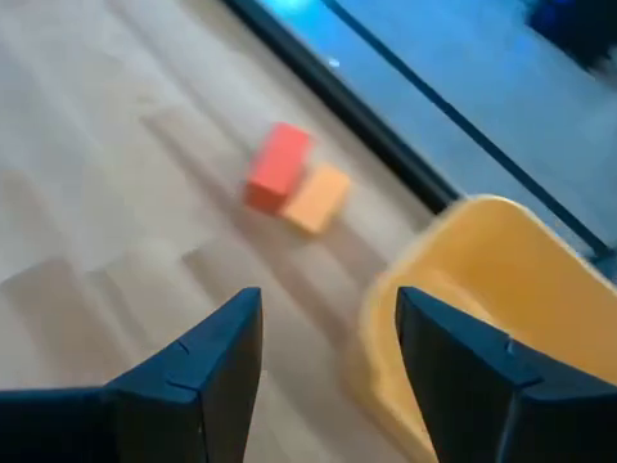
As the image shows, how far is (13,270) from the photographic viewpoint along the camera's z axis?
0.236 metres

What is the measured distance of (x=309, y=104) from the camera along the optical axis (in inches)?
14.44

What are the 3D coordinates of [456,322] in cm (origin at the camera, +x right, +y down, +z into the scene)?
(2.9, 1.8, 8.3)

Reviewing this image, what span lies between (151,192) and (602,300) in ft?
0.965

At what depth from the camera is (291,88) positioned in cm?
37.1

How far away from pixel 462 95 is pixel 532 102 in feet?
1.315

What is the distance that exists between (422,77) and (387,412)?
6.180 feet

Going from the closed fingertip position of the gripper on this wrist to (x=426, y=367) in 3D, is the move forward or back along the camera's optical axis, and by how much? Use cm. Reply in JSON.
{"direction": "back", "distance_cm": 2.2}

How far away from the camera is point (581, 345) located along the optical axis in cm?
27.4

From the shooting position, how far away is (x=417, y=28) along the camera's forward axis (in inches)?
80.81

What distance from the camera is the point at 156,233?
27.1 centimetres

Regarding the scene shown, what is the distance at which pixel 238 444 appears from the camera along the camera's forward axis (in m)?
0.080

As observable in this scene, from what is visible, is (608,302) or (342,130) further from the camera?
(342,130)

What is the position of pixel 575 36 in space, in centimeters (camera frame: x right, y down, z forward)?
(141.3, -103.4, 224.2)

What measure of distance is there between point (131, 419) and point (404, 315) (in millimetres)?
73

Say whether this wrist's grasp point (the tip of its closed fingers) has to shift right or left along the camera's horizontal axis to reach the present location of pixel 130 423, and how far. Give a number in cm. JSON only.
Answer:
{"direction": "left", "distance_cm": 2.4}

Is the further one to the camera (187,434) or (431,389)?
(431,389)

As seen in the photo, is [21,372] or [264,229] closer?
[21,372]

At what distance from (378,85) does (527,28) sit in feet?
3.917

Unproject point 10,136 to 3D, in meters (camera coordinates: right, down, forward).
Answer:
(-0.203, -0.065, 0.276)

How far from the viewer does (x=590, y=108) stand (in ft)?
6.970

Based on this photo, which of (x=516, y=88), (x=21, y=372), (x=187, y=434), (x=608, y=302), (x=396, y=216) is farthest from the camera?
(x=516, y=88)

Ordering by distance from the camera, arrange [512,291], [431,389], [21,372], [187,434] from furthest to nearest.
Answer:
[512,291], [21,372], [431,389], [187,434]

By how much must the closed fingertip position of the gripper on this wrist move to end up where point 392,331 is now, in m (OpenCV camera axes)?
(0.048, 0.046, 0.165)

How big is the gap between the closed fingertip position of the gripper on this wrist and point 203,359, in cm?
4.9

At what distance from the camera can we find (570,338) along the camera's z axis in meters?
0.276

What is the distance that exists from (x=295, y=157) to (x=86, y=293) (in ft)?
0.523
